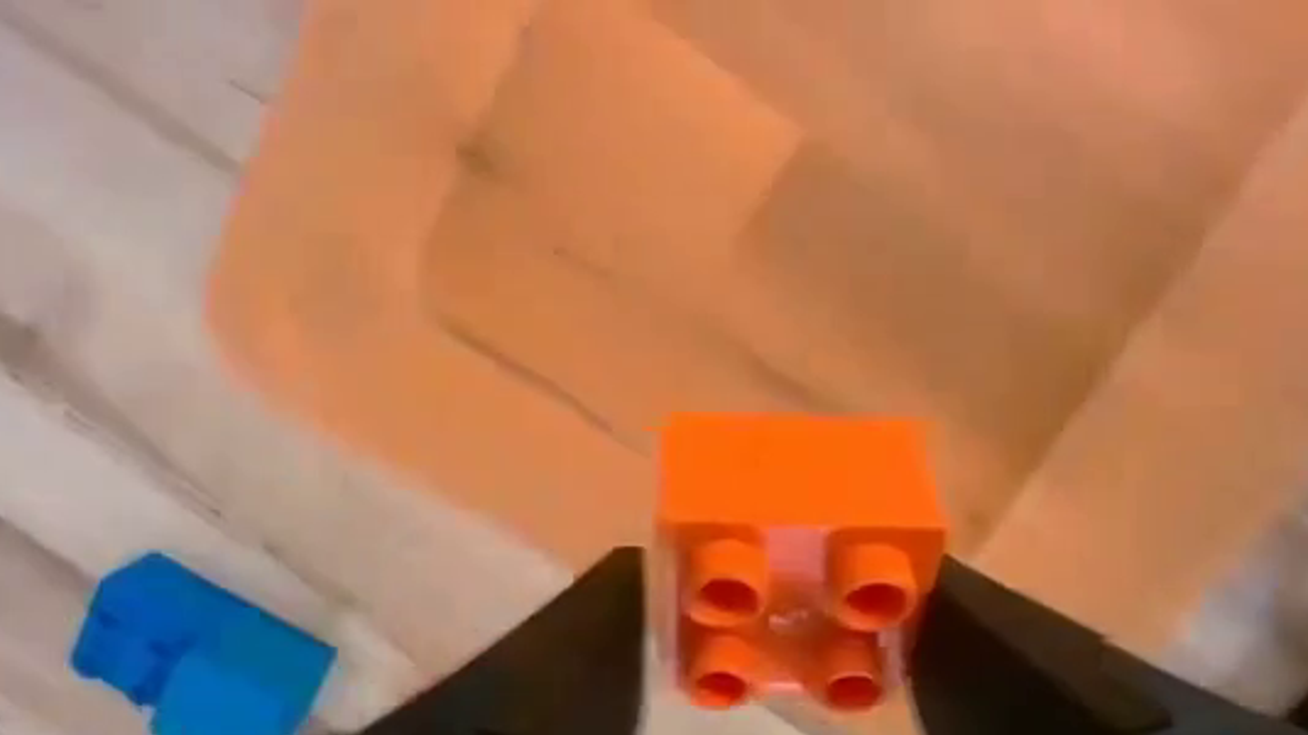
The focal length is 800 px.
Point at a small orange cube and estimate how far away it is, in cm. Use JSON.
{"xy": [792, 552], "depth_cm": 8.5}
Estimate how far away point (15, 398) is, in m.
0.222
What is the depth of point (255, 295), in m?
0.210
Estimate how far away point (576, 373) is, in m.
0.210
